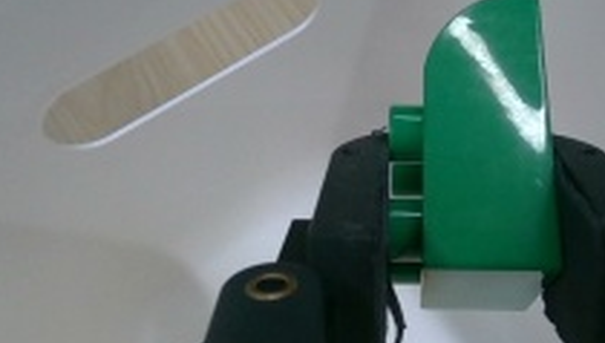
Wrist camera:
What's the depth of the green brick located at (491, 145) in this frame?
1) 9.3 centimetres
2) 1.4 centimetres
3) 5.0 centimetres
4) 2.7 centimetres
1) 9.3 centimetres
Could you estimate how far the surface at (577, 73) is from the camera?
1) 16.4 centimetres
2) 5.8 centimetres
3) 27.6 centimetres
4) 9.8 centimetres
1) 16.4 centimetres
What is the distance between the camera and the surface at (67, 255)?
1) 45.5 centimetres
2) 20.8 centimetres
2) 20.8 centimetres
Depth estimate for the surface at (370, 177), please.
1) 2.3 centimetres
2) 4.5 centimetres
3) 8.8 centimetres
4) 17.4 centimetres
3) 8.8 centimetres
